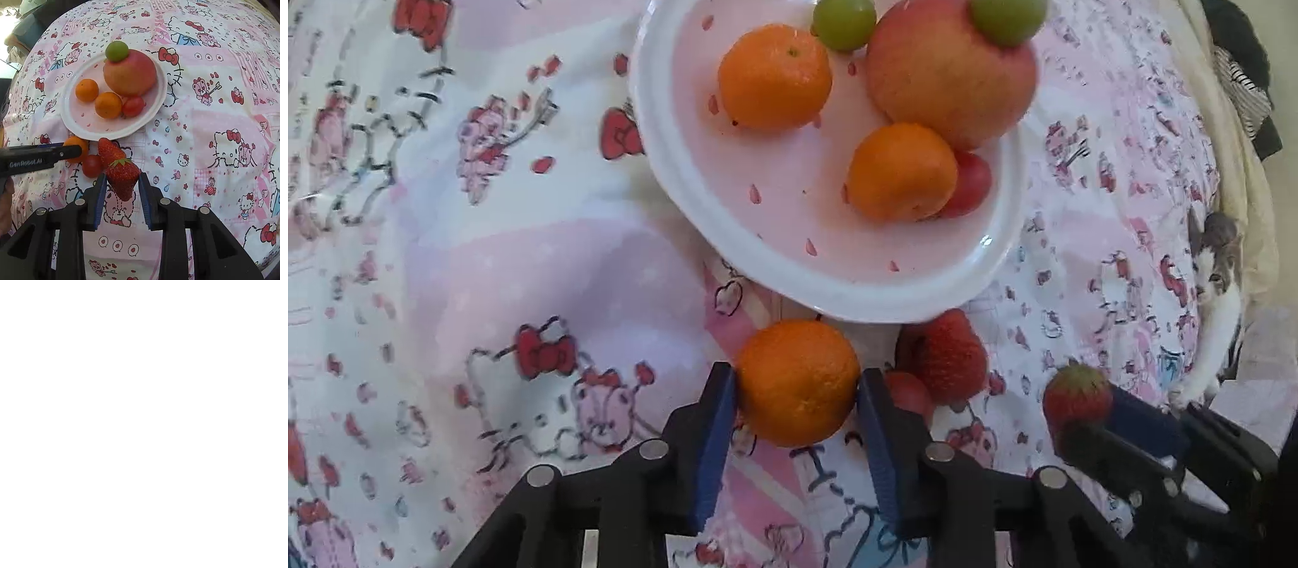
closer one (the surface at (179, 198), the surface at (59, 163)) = the surface at (179, 198)
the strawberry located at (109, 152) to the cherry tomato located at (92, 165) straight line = 3.5 centimetres
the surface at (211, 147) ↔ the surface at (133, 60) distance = 15.4 centimetres
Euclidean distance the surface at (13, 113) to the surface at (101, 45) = 34.4 centimetres
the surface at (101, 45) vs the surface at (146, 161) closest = the surface at (146, 161)
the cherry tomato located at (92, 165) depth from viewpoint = 17.1 centimetres
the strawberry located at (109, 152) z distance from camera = 16.1 centimetres
